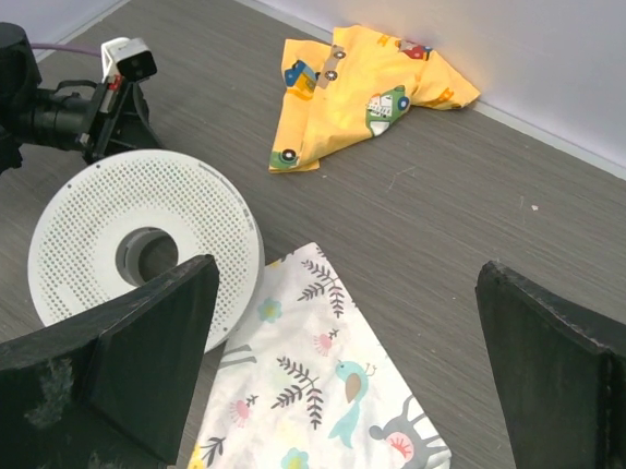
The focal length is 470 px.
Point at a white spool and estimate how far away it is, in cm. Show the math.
Position in the image: (149, 193)
Endpoints: (36, 227), (261, 262)
Size in the image = √((261 − 36)² + (262 − 227)²) = 228 px
Physical size ≈ 19.8 cm
Depth = focal length × physical size / size in the image = 470 × 19.8 / 228 = 40.8 cm
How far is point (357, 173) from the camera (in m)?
0.598
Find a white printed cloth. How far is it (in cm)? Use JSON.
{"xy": [313, 408], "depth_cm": 44.9}
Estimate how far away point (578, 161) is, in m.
0.617
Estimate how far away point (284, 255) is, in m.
0.535
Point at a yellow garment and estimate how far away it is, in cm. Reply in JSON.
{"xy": [358, 81], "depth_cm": 66.0}
